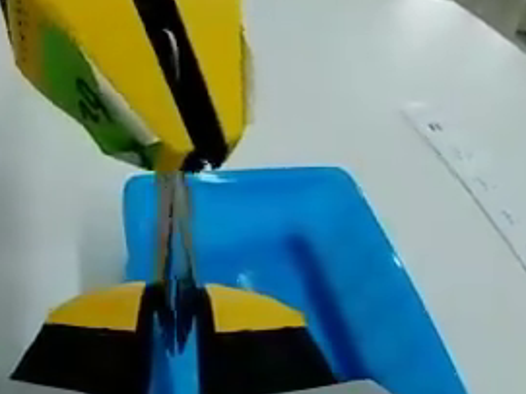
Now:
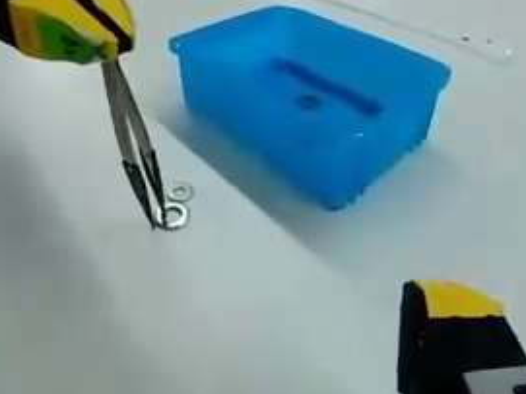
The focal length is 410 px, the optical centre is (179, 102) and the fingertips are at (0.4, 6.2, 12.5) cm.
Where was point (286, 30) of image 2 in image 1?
[328, 204]
